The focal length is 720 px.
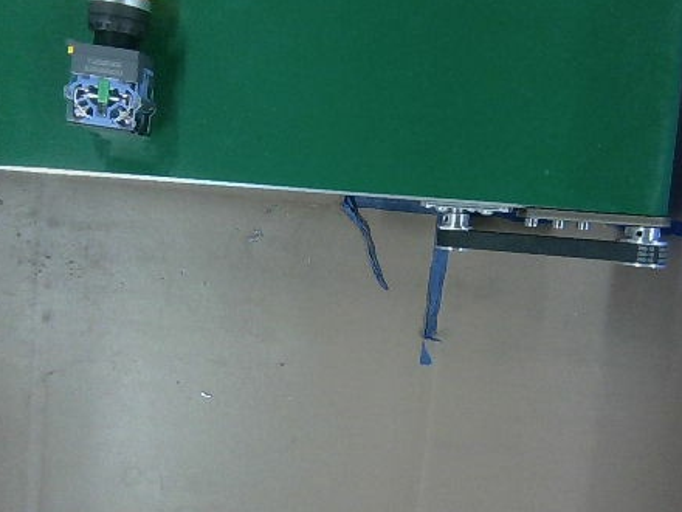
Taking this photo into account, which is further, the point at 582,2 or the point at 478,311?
the point at 478,311

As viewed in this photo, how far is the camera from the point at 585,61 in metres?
0.38

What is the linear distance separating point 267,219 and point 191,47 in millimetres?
117

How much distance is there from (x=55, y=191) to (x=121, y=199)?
0.135ft

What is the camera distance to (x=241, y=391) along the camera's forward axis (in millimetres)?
464

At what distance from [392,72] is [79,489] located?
329mm

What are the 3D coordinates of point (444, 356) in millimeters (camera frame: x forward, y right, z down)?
(460, 66, 64)

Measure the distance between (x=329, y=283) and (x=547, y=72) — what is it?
7.12 inches

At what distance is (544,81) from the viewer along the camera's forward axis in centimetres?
37.8

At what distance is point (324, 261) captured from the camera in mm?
457

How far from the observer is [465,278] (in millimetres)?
456

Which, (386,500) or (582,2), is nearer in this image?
(582,2)

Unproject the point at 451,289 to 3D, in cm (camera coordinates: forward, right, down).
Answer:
(45.7, 7.1, 2.1)

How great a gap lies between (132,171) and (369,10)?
14.9 centimetres

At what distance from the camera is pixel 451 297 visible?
0.46 m

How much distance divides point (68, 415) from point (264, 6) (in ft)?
0.92

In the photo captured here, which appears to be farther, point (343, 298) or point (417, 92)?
point (343, 298)

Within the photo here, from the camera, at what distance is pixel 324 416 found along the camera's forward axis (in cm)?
46.4

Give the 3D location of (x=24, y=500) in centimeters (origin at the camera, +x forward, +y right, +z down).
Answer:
(47.1, -20.6, 15.9)

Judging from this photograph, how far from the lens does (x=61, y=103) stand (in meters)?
0.38

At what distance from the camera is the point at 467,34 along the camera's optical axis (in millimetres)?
377
